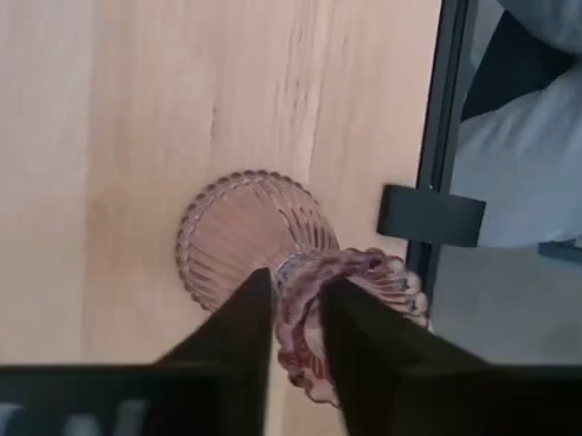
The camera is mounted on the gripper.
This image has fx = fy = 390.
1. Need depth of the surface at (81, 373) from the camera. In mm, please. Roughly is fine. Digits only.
34
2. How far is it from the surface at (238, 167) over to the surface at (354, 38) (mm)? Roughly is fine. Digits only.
74
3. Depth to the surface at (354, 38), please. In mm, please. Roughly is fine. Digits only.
169
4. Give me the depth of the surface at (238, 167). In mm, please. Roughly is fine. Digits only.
161
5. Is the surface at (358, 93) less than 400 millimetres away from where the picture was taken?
yes
